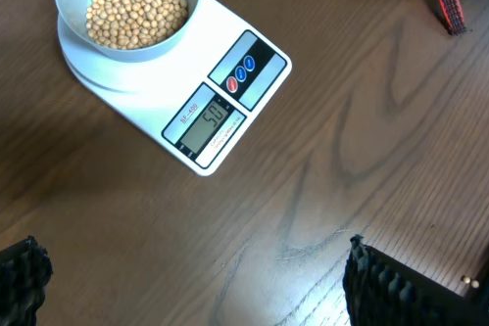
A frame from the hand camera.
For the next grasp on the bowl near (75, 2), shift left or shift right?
Should be left.

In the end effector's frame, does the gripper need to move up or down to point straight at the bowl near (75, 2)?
To aim directly at the bowl near (75, 2), the end effector must shift, in its own frame, up.

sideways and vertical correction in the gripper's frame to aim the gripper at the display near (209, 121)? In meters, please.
It's 0.010 meters to the right and 0.038 meters down.

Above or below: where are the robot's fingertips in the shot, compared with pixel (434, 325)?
The robot's fingertips appear above pixel (434, 325) in the shot.

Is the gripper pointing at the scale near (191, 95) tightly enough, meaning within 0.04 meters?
yes

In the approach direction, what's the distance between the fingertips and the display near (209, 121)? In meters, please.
0.217 meters more.

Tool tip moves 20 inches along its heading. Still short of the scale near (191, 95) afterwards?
no

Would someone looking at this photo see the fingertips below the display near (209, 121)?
Yes.

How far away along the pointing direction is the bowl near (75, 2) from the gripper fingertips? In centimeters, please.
23.5 centimeters.

